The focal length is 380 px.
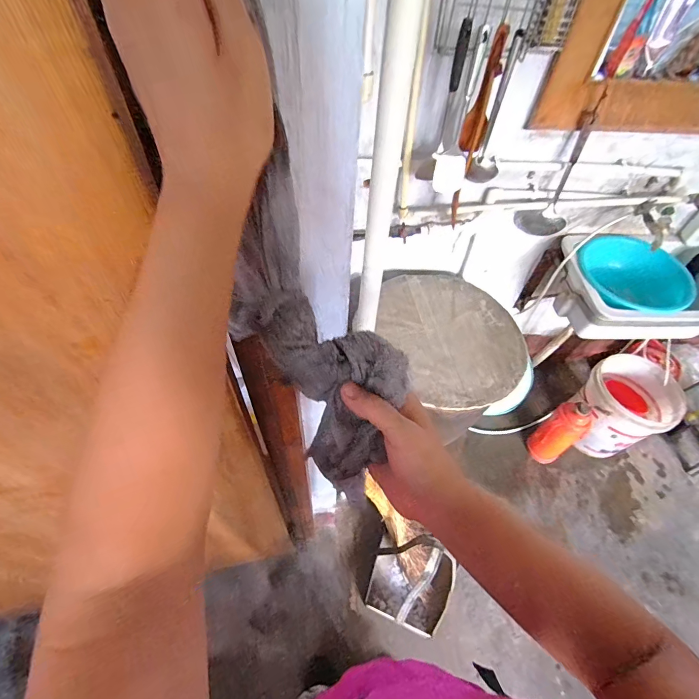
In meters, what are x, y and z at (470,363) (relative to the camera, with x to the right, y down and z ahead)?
(0.353, 0.042, 1.112)

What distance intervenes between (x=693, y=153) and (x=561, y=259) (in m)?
0.41

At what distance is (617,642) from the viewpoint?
298mm

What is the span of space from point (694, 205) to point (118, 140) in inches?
58.58

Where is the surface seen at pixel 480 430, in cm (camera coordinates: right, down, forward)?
(53.6, 33.1, 155.6)

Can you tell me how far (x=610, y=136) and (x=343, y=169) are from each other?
3.466 feet

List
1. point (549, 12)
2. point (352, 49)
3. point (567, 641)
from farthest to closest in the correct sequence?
point (549, 12), point (567, 641), point (352, 49)

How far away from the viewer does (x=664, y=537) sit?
1388 mm

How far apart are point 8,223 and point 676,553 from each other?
1958 mm

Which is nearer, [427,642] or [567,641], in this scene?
[567,641]

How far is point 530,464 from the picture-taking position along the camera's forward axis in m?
1.53

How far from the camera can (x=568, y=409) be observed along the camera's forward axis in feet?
4.39

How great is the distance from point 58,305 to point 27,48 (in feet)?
0.62

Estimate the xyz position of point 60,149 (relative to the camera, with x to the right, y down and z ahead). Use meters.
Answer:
(-0.177, -0.123, 0.233)

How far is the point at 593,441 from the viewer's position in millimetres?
1509

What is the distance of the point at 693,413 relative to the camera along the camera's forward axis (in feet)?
5.21

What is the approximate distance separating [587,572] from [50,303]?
505mm

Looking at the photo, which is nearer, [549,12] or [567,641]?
[567,641]

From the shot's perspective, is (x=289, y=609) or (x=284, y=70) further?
(x=289, y=609)

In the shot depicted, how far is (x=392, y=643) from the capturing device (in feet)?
3.82

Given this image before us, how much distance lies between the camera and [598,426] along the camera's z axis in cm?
144.6

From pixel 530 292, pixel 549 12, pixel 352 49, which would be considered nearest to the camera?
pixel 352 49

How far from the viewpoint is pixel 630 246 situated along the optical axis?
1237mm
